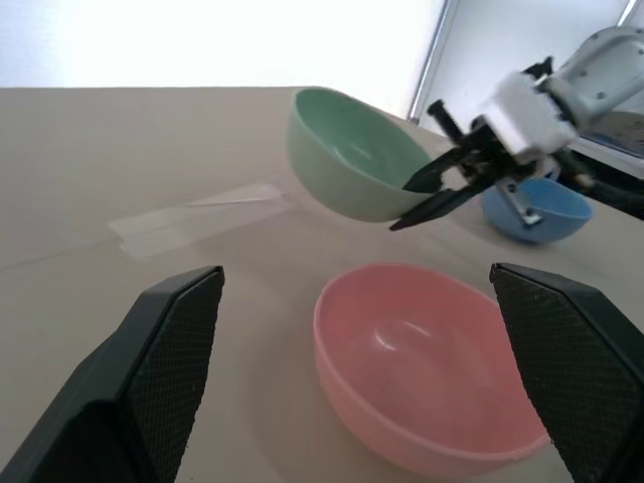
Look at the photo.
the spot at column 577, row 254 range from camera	46.2 cm
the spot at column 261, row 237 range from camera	35.4 cm
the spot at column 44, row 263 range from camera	27.6 cm
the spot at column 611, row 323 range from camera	6.6 cm
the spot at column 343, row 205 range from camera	28.6 cm
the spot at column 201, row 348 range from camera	8.5 cm
